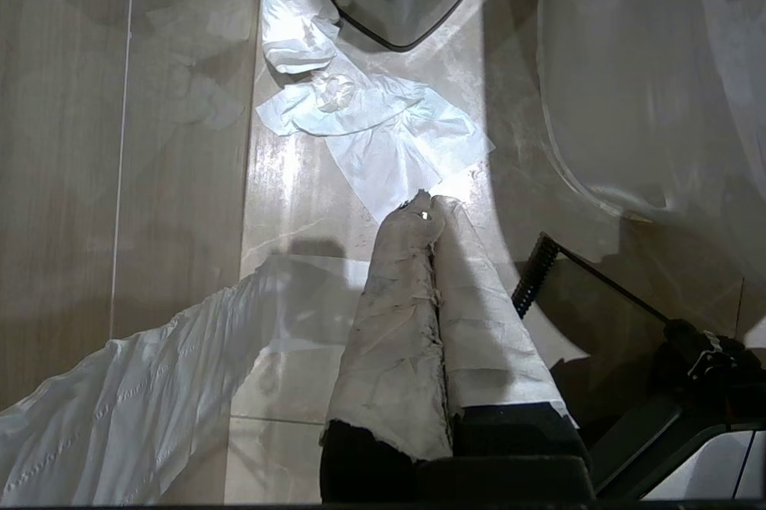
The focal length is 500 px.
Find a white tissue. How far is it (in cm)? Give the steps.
Position in the image: (301, 15)
Edge pixels: (261, 18), (338, 18)
Size in pixels = 338 - 261 = 77 px
Physical size ~ 8.7 cm
Depth = focal length * physical size / size in pixels = 500 * 8.7 / 77 = 56.5 cm
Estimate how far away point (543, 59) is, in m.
0.584
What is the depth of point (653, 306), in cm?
60.2
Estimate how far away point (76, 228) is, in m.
0.279
